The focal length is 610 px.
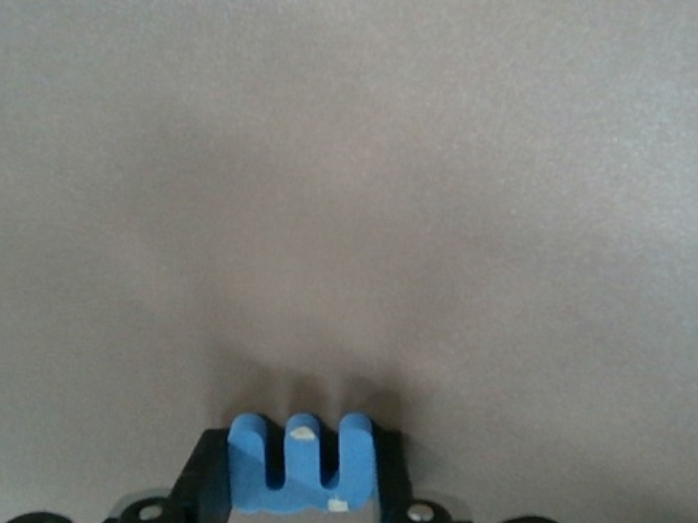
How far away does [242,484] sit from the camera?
148 millimetres

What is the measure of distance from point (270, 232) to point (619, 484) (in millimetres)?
108

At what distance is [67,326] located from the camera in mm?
152

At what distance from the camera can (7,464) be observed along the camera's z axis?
163 millimetres

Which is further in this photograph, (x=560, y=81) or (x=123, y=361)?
(x=123, y=361)

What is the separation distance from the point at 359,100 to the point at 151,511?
0.095m

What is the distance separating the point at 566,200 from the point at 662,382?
0.168ft

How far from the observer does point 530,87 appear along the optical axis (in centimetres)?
13.1

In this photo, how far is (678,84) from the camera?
0.424 ft

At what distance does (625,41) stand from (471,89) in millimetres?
33

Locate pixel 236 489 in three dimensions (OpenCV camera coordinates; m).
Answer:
(-0.028, 0.056, 0.148)

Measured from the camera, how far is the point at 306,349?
149 mm

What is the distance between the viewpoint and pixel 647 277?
5.51 inches

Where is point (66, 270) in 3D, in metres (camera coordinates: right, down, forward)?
(-0.070, 0.002, 0.148)

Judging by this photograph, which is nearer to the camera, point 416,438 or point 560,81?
point 560,81

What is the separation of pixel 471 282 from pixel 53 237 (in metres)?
0.102

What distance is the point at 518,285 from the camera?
142 millimetres

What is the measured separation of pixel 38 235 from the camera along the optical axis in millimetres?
146

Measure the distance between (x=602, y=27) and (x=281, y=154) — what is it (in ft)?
0.243

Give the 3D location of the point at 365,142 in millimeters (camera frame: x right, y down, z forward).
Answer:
(4, -27, 136)
